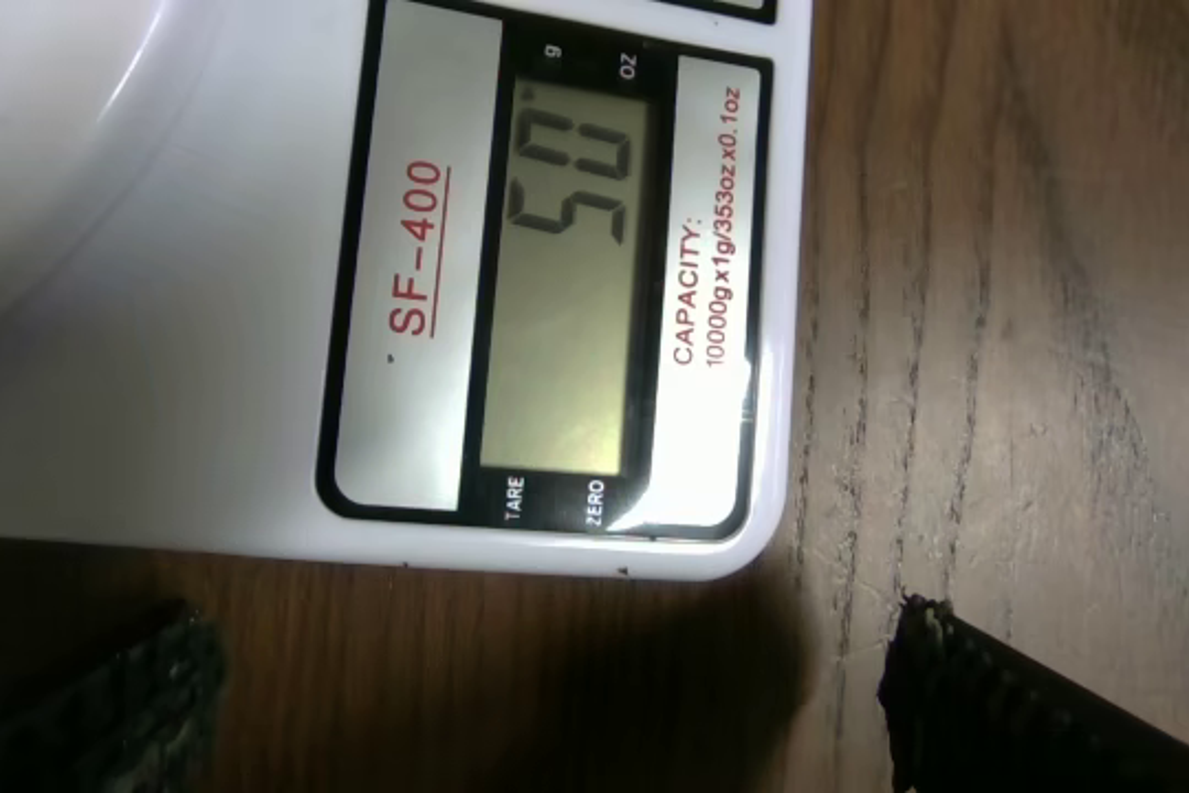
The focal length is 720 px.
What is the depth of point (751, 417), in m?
0.099
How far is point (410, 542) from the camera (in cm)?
8.8
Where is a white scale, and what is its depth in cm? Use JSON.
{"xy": [326, 265], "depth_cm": 9.0}
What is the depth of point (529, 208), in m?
0.096
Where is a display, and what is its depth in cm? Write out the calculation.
Pixel: (577, 155)
Edges: (550, 469), (583, 92)
Span in the image = √((583 − 550)² + (469 − 92)²) = 378 px
Actual span ≈ 5.2 cm
Distance = focal length × actual span / span in the image = 720 × 5.2 / 378 = 9.9 cm
